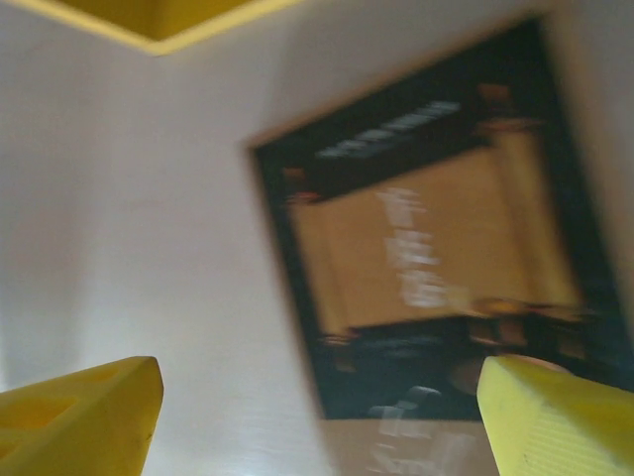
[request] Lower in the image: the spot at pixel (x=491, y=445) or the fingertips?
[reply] the spot at pixel (x=491, y=445)
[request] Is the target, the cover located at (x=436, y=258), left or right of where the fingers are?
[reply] right
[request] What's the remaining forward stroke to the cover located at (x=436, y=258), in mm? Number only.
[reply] 65
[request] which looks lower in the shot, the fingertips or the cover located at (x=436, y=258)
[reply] the fingertips
